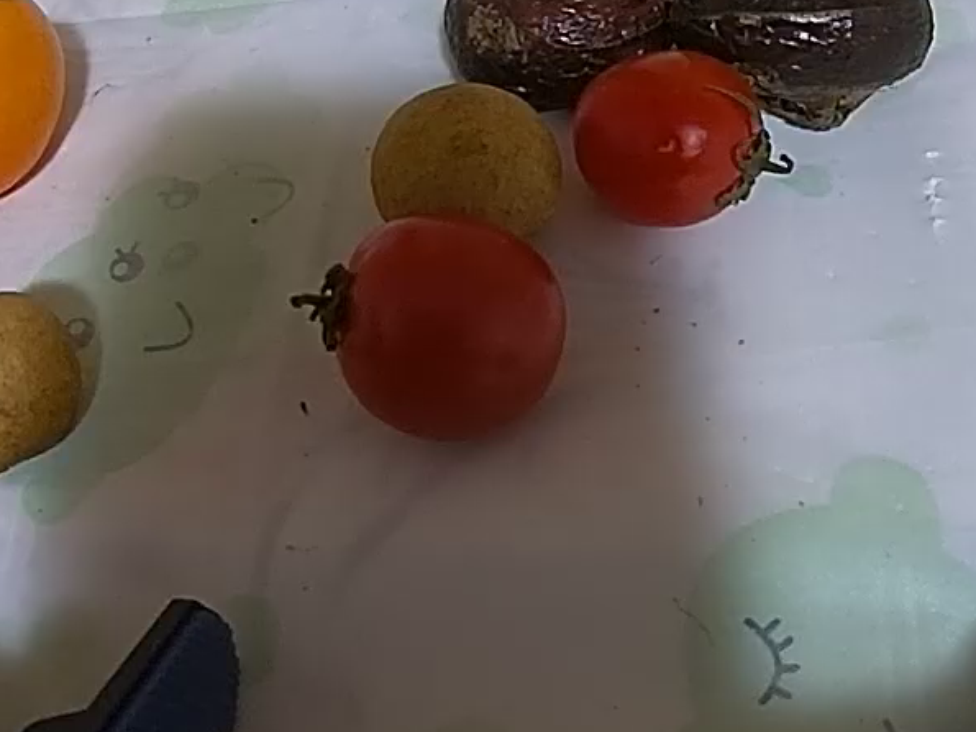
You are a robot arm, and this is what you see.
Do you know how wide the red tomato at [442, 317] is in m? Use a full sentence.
In reality, the red tomato at [442, 317] is 0.029 metres wide.

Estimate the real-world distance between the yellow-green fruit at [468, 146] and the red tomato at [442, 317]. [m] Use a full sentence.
The estimated distance from the red tomato at [442, 317] to the yellow-green fruit at [468, 146] is 0.030 metres.

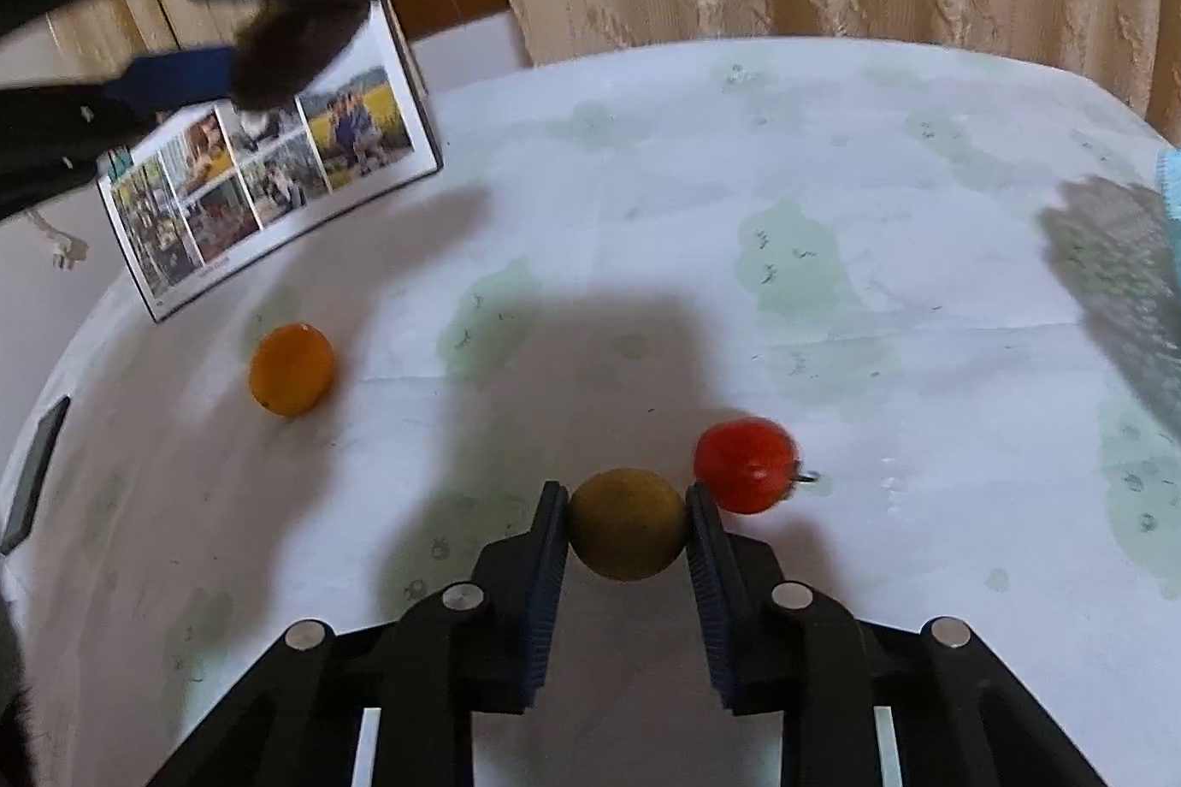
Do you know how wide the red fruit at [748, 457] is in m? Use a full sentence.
In reality, the red fruit at [748, 457] is 0.026 metres wide.

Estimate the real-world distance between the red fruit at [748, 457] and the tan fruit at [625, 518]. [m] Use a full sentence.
The estimated distance from the tan fruit at [625, 518] to the red fruit at [748, 457] is 0.035 metres.

